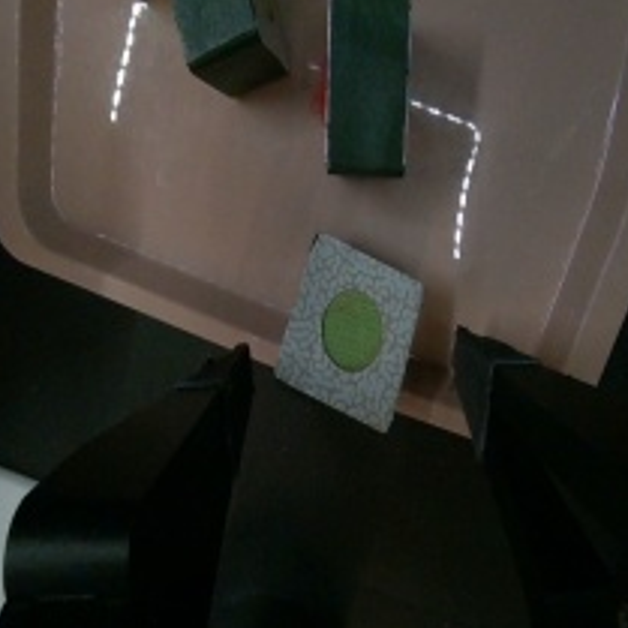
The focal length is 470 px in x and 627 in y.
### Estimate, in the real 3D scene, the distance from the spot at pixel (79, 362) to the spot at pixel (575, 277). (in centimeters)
Approximately 18.5 centimeters.

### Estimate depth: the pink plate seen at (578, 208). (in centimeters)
The pink plate seen at (578, 208) sits about 15.6 centimeters away.

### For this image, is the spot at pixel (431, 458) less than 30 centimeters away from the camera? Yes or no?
yes

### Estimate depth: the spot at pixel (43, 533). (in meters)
0.072 meters, roughly.

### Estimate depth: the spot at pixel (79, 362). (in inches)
Around 7.4 inches.

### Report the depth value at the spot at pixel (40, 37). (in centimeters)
The spot at pixel (40, 37) sits about 16.4 centimeters away.

